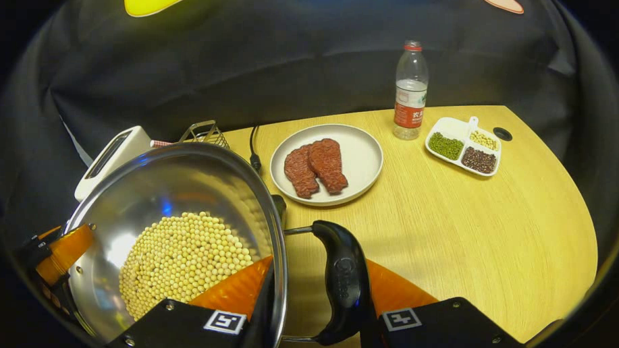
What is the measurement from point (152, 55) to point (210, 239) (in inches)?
20.21

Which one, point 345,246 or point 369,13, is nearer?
point 345,246

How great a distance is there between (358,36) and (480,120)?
1.273 feet

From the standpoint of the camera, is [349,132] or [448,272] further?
[349,132]

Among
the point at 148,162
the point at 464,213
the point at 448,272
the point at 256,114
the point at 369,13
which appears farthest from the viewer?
the point at 256,114

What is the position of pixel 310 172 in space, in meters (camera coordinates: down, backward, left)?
(-0.003, -0.384, -0.001)

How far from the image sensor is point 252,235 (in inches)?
6.58

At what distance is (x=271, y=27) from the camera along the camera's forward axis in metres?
0.359

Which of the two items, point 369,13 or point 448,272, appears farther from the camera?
point 369,13

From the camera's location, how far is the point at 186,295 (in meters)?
0.137

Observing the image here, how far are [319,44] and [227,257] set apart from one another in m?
0.474

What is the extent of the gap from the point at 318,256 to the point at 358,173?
18.0cm

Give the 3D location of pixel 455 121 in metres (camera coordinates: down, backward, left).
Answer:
(-0.140, -0.411, -0.345)

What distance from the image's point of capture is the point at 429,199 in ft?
1.032

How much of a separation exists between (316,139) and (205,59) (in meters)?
0.347

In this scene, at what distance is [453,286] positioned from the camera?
0.205m

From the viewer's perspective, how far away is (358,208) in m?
0.338

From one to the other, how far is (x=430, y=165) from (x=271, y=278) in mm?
371

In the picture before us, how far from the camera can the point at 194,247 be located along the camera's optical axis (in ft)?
0.565

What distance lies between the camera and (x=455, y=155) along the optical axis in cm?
35.0

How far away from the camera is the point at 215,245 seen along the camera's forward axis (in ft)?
0.571

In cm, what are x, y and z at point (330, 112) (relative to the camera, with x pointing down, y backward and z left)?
(-18.0, -54.2, -5.5)

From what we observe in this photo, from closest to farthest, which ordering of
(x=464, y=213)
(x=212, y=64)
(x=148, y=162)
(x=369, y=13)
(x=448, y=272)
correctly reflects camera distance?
(x=148, y=162) < (x=448, y=272) < (x=464, y=213) < (x=369, y=13) < (x=212, y=64)
